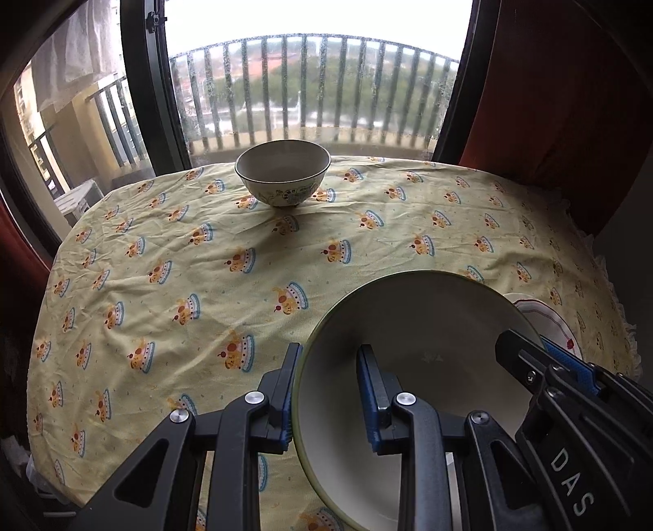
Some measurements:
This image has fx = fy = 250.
sensor-to-spot at pixel (193, 197) distance	36 cm
camera range to the spot at pixel (525, 346)	9 cm
the spot at pixel (525, 346) / the spot at pixel (177, 288) distance	33 cm
the spot at pixel (177, 288) distance from viewpoint	26 cm
